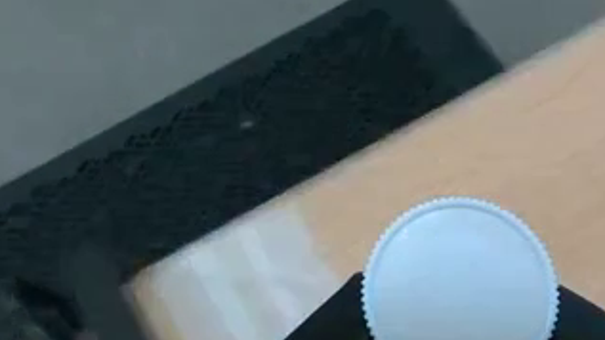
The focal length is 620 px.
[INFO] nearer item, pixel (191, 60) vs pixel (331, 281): pixel (331, 281)
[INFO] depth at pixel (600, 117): 17.9 centimeters
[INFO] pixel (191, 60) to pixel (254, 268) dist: 124.0 centimeters
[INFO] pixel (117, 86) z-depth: 136.4 centimeters
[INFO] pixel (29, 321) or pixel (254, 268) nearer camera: pixel (254, 268)
